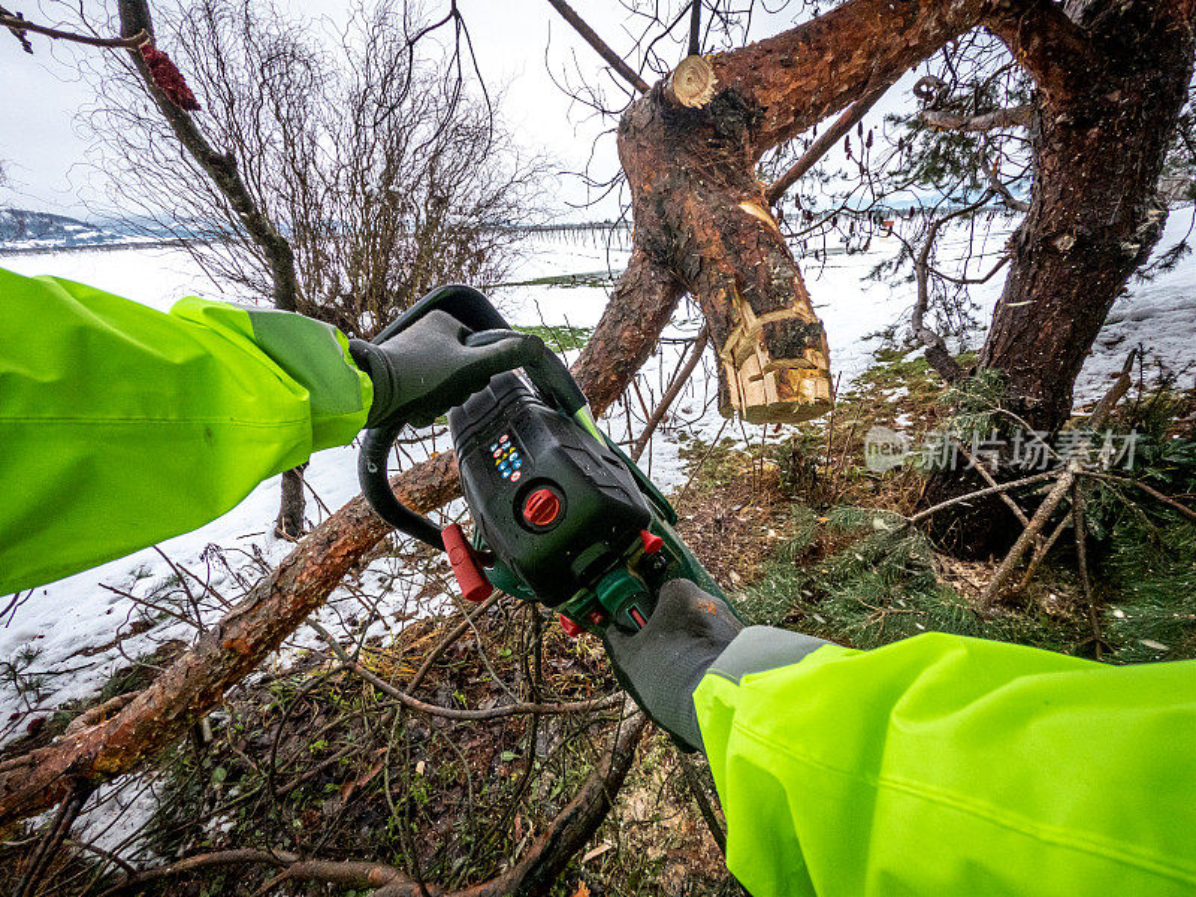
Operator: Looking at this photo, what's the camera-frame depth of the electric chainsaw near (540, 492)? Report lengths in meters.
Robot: 0.385 meters
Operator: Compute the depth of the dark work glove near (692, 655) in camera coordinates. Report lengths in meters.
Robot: 0.342 meters
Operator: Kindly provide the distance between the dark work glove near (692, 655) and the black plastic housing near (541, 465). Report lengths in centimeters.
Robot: 16.5 centimeters
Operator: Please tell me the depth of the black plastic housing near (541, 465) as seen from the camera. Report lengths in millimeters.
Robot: 388 millimeters
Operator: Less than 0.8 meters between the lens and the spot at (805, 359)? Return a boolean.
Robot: true
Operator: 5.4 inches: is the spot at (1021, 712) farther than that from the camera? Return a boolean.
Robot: true
